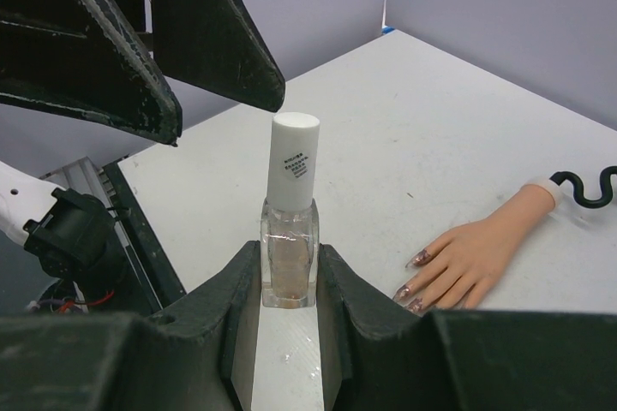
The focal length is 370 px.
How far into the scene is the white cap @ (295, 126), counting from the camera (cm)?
10.9 cm
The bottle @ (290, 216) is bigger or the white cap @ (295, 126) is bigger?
The bottle
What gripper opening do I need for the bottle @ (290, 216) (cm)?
1.8 cm
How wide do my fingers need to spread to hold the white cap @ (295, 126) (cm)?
1.4 cm
